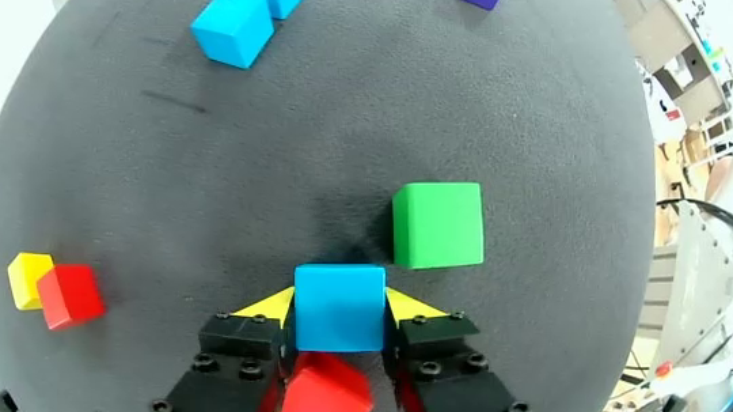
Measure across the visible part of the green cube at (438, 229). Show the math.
Actual size ≈ 3.1 cm
Edges: (438, 182), (438, 267)
Apparent size = 267 − 182 = 85 px
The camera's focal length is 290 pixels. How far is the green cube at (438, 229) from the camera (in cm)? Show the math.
Depth = focal length × actual size ÷ apparent size = 290 × 3.1 ÷ 85 = 10.6 cm
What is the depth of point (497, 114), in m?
0.140
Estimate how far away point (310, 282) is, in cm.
9.3
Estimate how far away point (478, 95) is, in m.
0.142
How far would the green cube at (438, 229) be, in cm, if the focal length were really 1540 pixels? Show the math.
Depth = focal length × actual size ÷ apparent size = 1540 × 3.1 ÷ 85 = 56.2 cm
